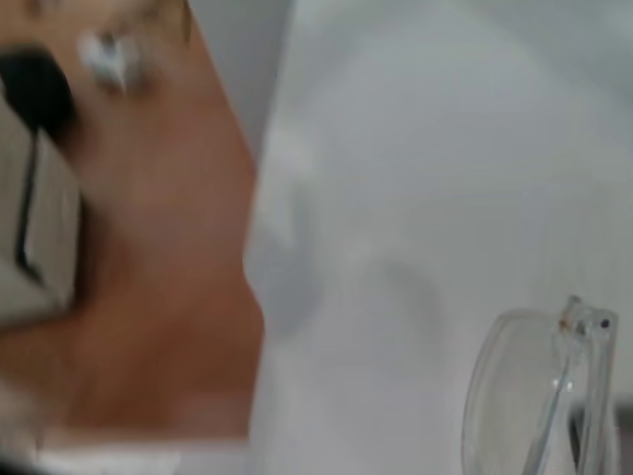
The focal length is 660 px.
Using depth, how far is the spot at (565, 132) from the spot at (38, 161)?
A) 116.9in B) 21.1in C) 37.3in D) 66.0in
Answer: C)
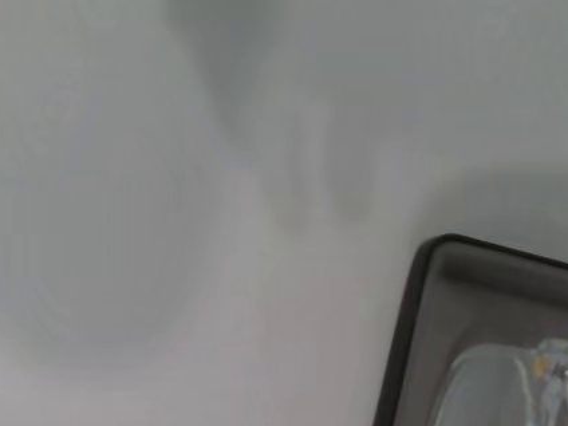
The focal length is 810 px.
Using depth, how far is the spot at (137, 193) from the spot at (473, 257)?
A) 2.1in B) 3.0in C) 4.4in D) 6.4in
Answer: C)
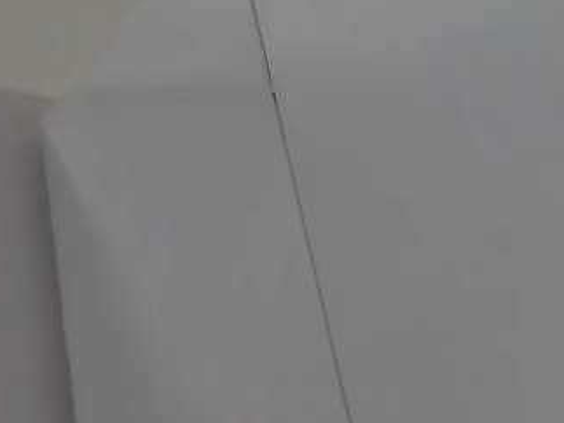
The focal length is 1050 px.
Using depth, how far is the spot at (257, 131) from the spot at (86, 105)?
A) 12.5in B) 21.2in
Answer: A)
